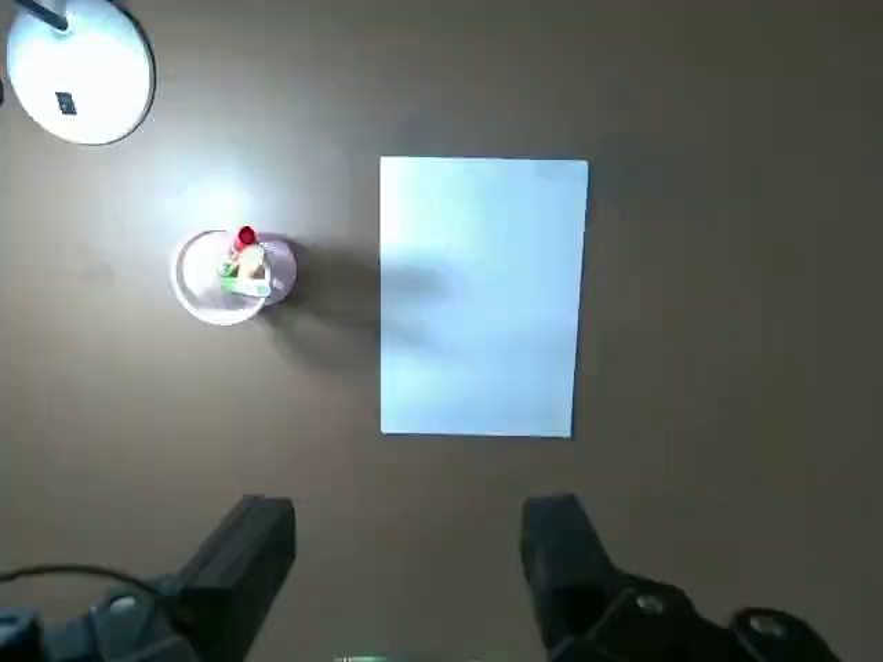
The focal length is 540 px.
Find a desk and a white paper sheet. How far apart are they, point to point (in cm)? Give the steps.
Desk: pixel (716, 345), depth ≈ 58.1 cm
White paper sheet: pixel (483, 298), depth ≈ 57.2 cm
Difference in the image plane ≈ 26.1 cm
Depth difference = 58.1 − 57.2 = 0.9 cm
Straight-line distance = √(difference in the image plane² + depth difference²) = √(26.1² + 0.9²) = 26.1 cm
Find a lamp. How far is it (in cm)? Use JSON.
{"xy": [77, 77], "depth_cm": 50.8}
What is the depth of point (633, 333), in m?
0.58
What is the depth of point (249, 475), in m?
0.61
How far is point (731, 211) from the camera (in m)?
0.55
